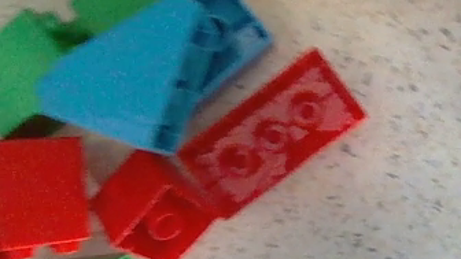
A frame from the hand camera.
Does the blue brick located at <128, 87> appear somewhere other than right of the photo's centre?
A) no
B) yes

B

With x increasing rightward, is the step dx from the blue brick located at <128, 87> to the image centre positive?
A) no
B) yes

B

